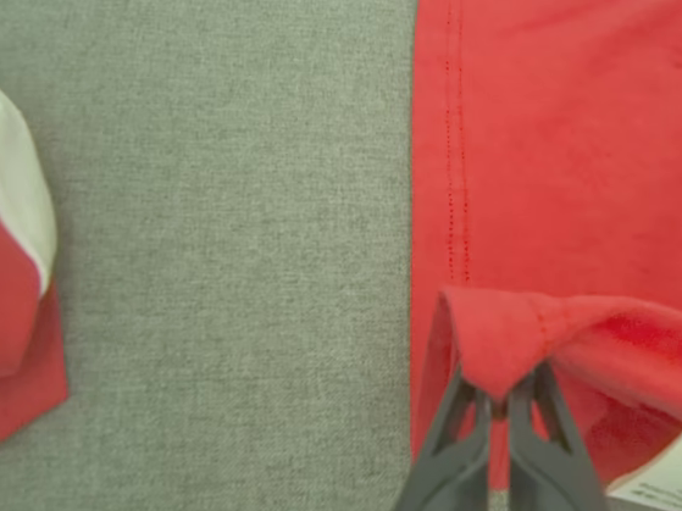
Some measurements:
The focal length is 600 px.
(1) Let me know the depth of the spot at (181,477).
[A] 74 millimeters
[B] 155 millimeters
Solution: B
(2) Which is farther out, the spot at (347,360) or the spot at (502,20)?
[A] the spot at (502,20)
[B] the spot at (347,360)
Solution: A
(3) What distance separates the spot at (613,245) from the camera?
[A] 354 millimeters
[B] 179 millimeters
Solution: B
